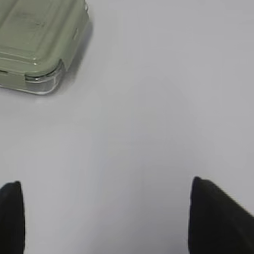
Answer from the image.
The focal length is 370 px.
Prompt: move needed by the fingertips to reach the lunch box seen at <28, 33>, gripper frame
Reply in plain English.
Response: Approximately 7.8 cm to the left, 0.0 cm up and 31.4 cm forward.

